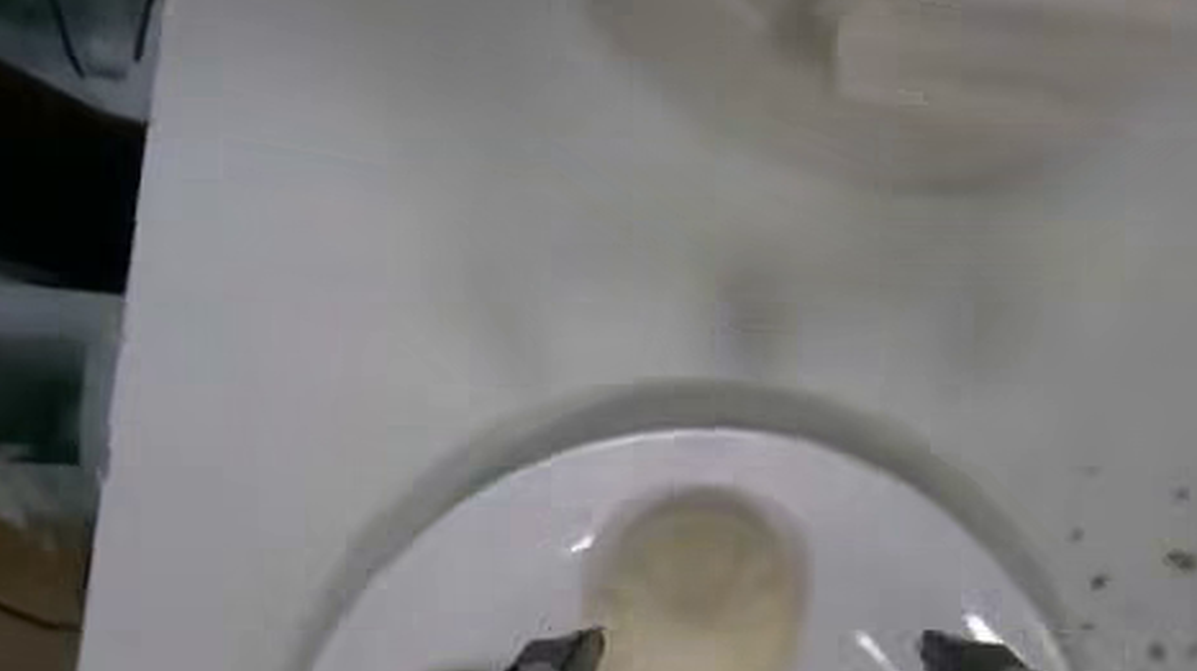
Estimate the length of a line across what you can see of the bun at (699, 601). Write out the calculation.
Actual size ≈ 8.6 cm
Edges: (582, 608), (802, 596)
Size in the image = √((802 − 582)² + (608 − 596)²) = 220 px
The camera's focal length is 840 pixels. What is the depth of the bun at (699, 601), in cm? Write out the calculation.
Distance = focal length × actual size / size in the image = 840 × 8.6 / 220 = 32.8 cm
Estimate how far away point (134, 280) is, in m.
0.319
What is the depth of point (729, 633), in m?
0.327
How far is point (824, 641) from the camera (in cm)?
33.1
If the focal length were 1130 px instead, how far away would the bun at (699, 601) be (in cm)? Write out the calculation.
Distance = focal length × actual size / size in the image = 1130 × 8.6 / 220 = 44.2 cm
